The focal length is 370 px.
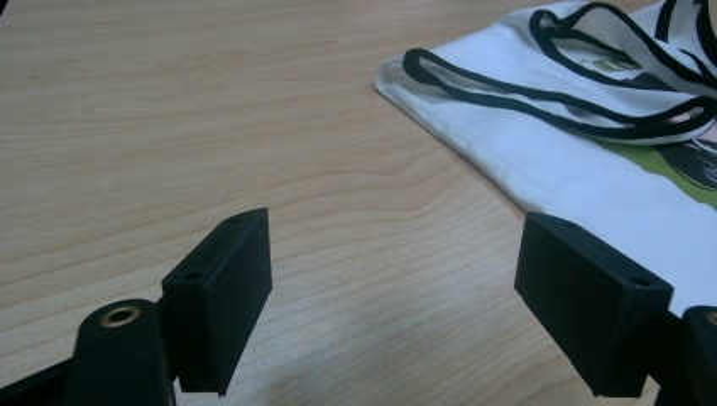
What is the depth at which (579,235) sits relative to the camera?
0.273 ft

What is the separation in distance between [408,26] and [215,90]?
189 mm

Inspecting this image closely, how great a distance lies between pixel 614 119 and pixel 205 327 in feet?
0.812

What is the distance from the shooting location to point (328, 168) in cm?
18.5

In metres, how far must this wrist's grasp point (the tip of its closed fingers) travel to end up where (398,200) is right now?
0.059

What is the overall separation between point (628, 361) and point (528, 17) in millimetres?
307

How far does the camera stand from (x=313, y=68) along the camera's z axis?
0.853 ft

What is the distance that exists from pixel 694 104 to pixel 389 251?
0.181 meters

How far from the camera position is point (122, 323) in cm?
6.0

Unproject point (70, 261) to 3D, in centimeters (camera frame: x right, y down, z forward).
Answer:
(-11.0, 2.2, 13.8)

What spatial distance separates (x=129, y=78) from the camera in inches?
9.25

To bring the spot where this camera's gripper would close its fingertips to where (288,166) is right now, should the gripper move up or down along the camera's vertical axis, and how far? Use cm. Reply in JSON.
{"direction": "up", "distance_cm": 2.6}

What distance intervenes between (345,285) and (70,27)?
31.3 cm

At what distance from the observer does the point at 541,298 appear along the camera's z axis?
0.089 metres

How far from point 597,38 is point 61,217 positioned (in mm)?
380

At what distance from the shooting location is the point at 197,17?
1.028ft

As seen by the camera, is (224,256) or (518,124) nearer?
(224,256)

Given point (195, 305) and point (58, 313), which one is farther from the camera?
point (58, 313)

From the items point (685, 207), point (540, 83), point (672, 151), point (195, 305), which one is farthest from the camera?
point (540, 83)

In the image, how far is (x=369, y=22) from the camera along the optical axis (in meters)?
0.328

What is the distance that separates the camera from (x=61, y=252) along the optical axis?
0.141 m

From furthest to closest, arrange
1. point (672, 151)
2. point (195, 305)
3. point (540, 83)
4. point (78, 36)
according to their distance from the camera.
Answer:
point (78, 36)
point (540, 83)
point (672, 151)
point (195, 305)

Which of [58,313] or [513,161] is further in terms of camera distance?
[513,161]

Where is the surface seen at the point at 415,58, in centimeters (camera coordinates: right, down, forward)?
(3.4, -8.7, 21.9)

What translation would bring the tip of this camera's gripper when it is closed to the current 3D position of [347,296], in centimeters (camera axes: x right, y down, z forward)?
(-1.4, 2.7, 2.1)

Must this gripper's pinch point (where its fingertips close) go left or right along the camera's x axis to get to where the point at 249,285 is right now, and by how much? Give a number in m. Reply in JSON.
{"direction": "left", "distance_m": 0.035}

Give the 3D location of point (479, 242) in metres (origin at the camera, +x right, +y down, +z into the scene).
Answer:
(0.051, 0.017, 0.156)
